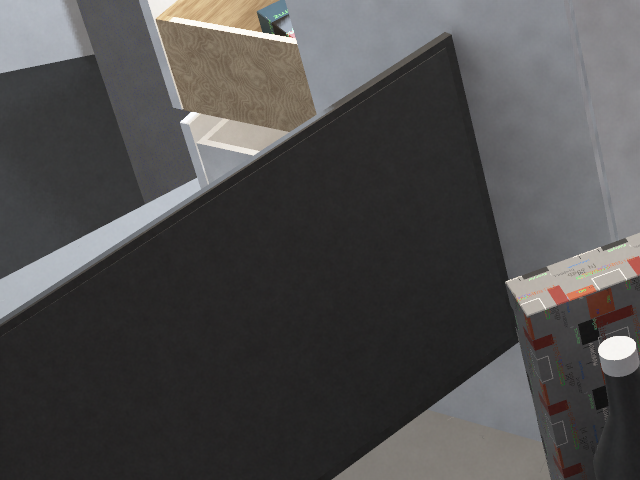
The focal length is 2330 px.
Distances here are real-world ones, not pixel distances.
The point at (65, 392) lies at a distance from the point at (453, 443) of about 0.55m.
Measured from the camera, the point at (134, 438) is 1.88m away.
The point at (586, 194) appears at a camera distance of 1.98m.
How much farther the point at (453, 443) is than the point at (4, 371) from the camera: 0.47m.
The distance from the camera to the point at (53, 375) comes out to 1.80m.
The direct distance between the point at (4, 371) and the point at (586, 194) works out to 0.53m.
